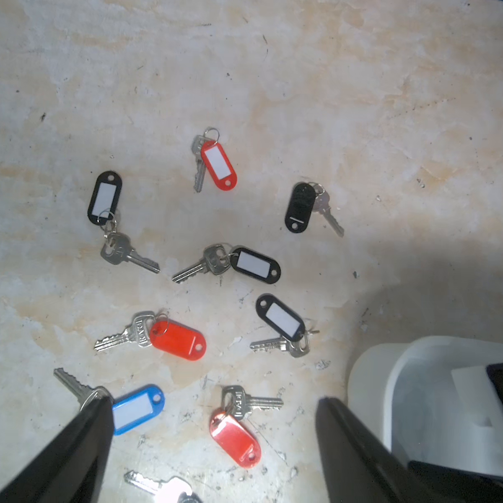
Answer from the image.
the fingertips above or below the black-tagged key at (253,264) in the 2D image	below
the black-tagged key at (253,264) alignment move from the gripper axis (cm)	right 3; down 4
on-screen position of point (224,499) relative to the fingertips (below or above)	below
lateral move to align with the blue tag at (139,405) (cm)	left 7
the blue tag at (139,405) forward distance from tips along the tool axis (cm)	8
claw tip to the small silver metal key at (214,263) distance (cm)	16
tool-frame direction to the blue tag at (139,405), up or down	down
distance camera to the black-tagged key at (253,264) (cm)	26
